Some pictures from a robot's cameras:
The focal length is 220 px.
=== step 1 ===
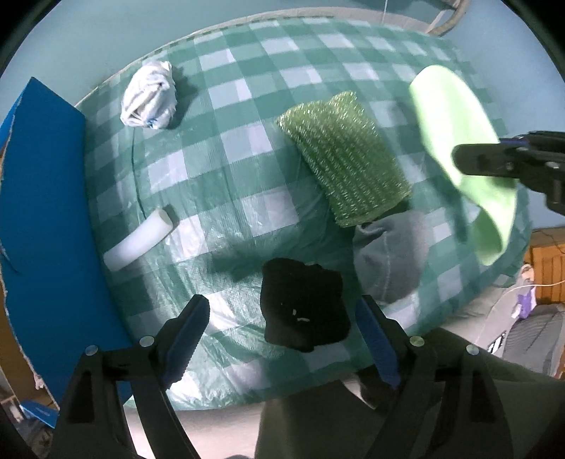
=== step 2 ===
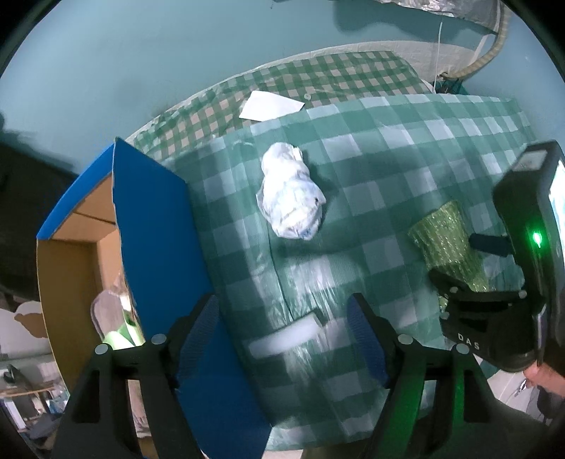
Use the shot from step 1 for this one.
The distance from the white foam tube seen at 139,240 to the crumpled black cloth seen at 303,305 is 12.7 centimeters.
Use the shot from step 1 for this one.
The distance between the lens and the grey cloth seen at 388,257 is 11.5 centimeters.
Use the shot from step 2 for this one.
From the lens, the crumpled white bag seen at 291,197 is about 15.6 centimeters away.
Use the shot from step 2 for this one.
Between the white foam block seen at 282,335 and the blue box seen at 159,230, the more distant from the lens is the white foam block.
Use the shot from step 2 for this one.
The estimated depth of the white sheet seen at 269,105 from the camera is 58.7 centimeters.
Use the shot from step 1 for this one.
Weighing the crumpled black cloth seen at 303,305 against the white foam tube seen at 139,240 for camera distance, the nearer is the crumpled black cloth.
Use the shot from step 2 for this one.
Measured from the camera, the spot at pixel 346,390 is 16.9 centimeters away.
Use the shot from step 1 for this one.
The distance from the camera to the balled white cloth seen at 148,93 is 10.9 centimeters.
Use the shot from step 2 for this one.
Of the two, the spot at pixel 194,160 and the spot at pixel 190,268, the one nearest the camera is the spot at pixel 190,268.
